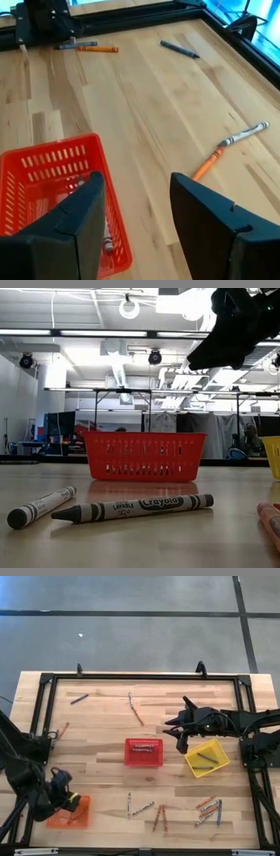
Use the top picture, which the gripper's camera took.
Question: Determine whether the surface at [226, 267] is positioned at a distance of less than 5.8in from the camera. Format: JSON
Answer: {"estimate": true}

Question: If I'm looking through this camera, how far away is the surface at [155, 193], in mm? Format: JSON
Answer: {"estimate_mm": 309}

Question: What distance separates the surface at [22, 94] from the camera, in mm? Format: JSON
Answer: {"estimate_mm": 424}

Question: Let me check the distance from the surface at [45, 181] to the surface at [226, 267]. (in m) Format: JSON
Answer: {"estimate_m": 0.280}

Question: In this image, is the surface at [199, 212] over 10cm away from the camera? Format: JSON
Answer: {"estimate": false}

